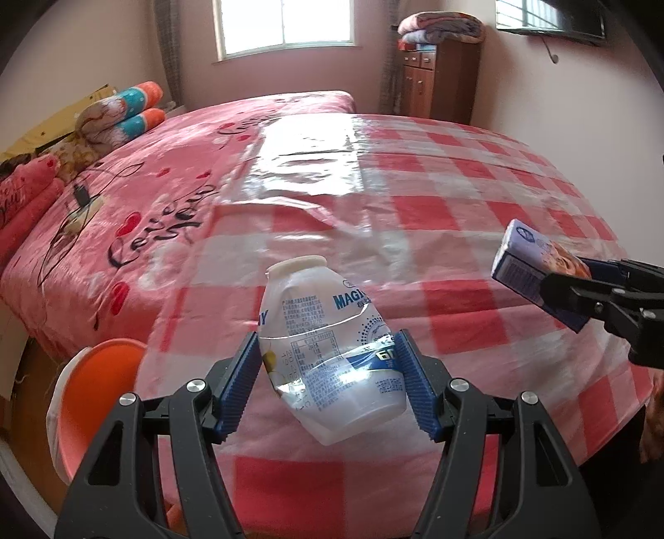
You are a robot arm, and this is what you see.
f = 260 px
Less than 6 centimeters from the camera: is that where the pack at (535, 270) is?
No.
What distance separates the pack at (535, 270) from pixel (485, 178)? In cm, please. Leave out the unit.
23.2
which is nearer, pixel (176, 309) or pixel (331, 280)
pixel (331, 280)
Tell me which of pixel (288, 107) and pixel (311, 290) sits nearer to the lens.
pixel (311, 290)
